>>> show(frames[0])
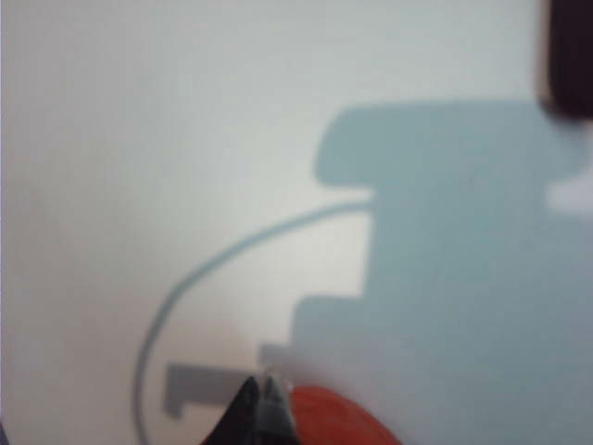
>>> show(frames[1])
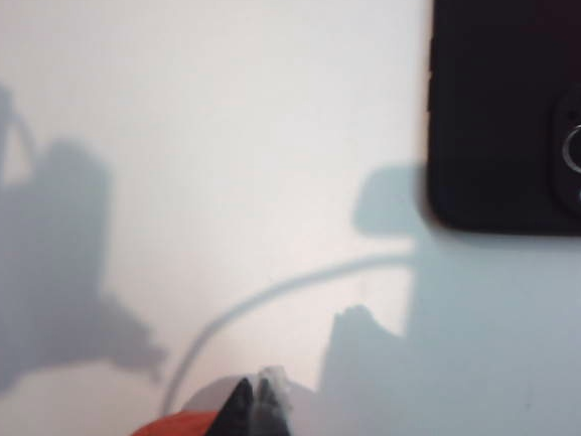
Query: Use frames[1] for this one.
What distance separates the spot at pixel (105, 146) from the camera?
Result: 0.186 m
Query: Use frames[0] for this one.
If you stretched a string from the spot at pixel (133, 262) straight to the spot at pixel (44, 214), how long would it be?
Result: 0.045 m
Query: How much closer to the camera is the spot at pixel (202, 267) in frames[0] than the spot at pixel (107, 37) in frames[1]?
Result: 0.029 m
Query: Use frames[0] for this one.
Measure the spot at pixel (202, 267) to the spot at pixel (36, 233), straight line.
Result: 0.074 m
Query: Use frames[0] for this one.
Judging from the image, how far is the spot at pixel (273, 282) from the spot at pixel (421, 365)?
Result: 0.057 m
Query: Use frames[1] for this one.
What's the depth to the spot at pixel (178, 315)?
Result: 0.174 m
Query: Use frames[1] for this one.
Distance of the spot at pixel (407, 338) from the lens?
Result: 0.151 m
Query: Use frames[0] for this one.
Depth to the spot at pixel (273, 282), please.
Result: 0.152 m
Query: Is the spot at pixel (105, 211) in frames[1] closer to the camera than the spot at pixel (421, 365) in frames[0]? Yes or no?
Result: no
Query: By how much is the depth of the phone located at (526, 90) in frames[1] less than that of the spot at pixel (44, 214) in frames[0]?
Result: 0.040 m
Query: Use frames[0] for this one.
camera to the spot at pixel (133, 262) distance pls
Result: 0.164 m
